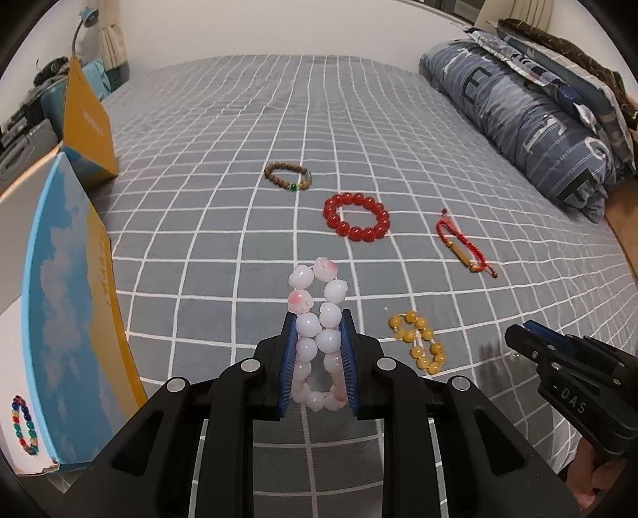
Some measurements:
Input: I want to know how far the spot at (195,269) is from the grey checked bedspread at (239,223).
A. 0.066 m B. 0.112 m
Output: A.
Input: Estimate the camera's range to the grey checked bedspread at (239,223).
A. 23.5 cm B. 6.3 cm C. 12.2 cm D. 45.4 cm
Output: A.
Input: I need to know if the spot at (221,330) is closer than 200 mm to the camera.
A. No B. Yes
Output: B.
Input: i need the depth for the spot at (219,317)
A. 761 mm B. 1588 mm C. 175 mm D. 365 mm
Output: C.
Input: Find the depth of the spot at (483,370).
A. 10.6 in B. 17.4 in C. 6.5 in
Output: C.
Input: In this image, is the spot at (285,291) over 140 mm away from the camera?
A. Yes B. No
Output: A.
